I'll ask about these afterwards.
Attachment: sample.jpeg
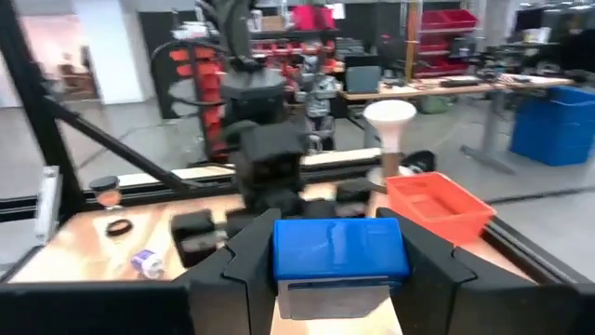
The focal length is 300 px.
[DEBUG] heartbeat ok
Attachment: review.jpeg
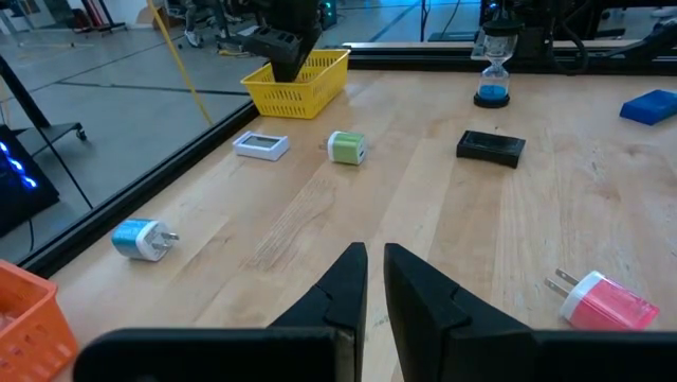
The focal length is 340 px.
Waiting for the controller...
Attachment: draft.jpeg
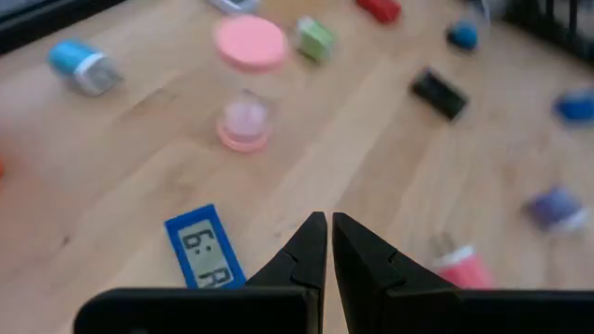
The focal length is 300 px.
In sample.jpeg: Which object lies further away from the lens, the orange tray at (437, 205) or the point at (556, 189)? The point at (556, 189).
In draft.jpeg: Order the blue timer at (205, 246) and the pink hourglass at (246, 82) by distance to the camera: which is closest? The blue timer.
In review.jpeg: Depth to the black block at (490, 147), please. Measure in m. Approx. 0.35 m.
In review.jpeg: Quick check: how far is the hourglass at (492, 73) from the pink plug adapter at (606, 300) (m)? Approx. 0.34 m.
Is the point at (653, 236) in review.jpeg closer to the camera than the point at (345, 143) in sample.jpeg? Yep.
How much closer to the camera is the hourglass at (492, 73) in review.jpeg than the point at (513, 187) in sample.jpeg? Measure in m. 1.87 m.
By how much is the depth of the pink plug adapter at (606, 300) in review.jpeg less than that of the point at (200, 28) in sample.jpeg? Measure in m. 2.00 m.
